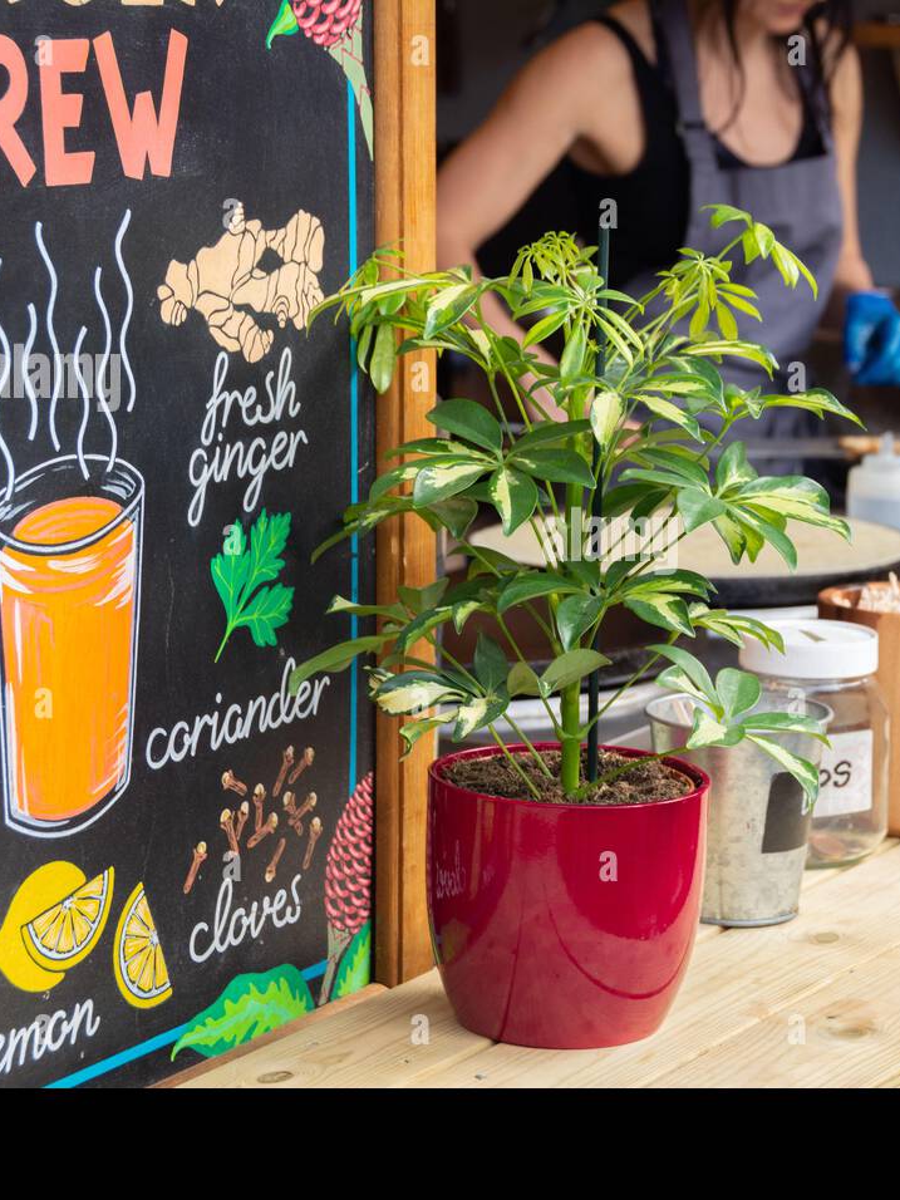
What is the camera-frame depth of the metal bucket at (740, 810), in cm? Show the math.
Edges: (764, 693), (763, 926)
Actual size across the view ≈ 17.1 cm
Apparent size = √((764 - 763)² + (926 - 693)²) = 233 px
Focal length ≈ 1880 px
Depth = focal length · actual size / apparent size = 1880 · 17.1 / 233 = 138.0 cm
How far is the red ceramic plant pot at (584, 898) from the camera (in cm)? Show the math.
Edges: (496, 746), (496, 1043)
Actual size across the view ≈ 18.1 cm
Apparent size = 1043 - 746 = 297 px
Depth = focal length · actual size / apparent size = 1880 · 18.1 / 297 = 114.6 cm
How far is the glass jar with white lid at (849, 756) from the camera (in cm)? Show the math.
Edges: (804, 618), (835, 866)
Actual size across the view ≈ 20.0 cm
Apparent size = √((835 - 804)² + (866 - 618)²) = 250 px
Depth = focal length · actual size / apparent size = 1880 · 20.0 / 250 = 150.4 cm
